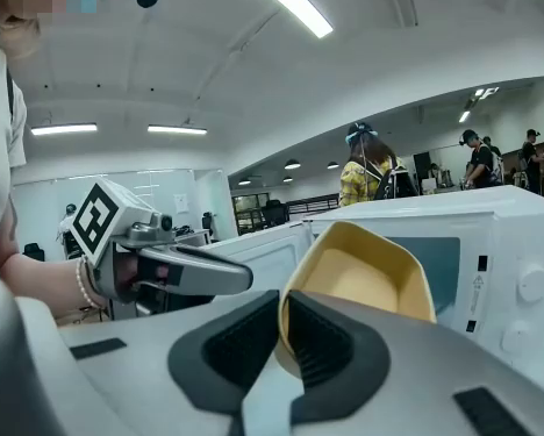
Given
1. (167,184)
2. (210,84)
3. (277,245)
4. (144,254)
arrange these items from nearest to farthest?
(144,254) < (277,245) < (210,84) < (167,184)

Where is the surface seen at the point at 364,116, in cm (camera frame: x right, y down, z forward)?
(145.0, -157.9, 228.1)

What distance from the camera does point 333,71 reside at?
2364 millimetres

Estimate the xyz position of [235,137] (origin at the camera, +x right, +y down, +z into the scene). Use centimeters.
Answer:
(-104.1, -221.4, 454.2)

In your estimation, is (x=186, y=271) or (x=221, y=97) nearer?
(x=186, y=271)

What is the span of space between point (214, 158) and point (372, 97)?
4337 mm

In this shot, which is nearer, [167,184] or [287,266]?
[287,266]

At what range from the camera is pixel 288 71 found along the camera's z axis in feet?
9.414

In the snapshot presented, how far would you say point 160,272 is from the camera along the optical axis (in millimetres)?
143

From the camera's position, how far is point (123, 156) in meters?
3.445

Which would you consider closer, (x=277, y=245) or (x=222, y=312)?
(x=222, y=312)

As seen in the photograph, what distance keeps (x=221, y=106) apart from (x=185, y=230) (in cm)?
314.4

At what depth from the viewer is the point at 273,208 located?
346.6 centimetres

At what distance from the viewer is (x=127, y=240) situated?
14.5 centimetres

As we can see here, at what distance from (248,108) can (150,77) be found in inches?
92.25

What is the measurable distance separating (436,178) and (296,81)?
12.313 ft

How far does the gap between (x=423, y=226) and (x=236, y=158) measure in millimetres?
4967

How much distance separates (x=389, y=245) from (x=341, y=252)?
0.166 feet

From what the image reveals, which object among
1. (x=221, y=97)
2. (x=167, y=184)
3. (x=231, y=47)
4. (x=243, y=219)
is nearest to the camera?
(x=231, y=47)

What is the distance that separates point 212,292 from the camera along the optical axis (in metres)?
0.152

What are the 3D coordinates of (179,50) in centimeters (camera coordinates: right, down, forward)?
(-158.3, -270.1, 198.5)

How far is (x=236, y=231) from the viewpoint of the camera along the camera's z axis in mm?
5168

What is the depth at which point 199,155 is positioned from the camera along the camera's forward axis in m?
4.640
